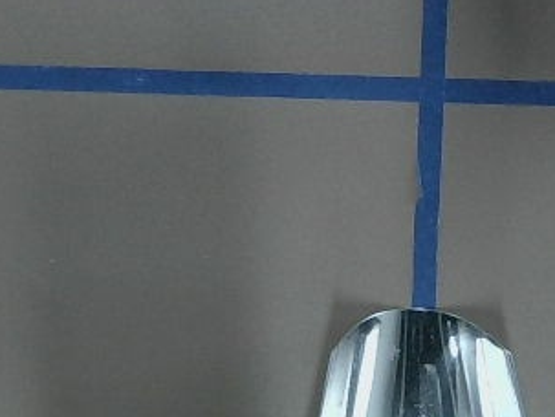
Query: Next, the distance between point column 281, row 299 and point column 44, row 68. [centimeters]
Result: 13.5 centimetres
Query: Next, the distance between point column 103, row 202 and point column 235, row 128. [centimeters]
Result: 6.2 centimetres
Query: Next, the distance between point column 356, row 147 and point column 87, row 207. [centimeters]
Result: 11.3 centimetres
Query: What depth does the camera see point column 235, row 128 at (centimeters)?
Result: 34.9 centimetres
Query: Work out how far point column 356, row 147 is from the camera's viewpoint. [centimeters]
Result: 34.5 centimetres
Query: Depth of point column 87, row 207 from the viewer (centimeters)?
Result: 35.5 centimetres
Query: I'd like the distance from the camera to point column 44, row 68. [centimeters]
Result: 35.5 centimetres
Query: Tell me the distance from the camera to point column 281, row 299. [centimeters]
Result: 34.9 centimetres
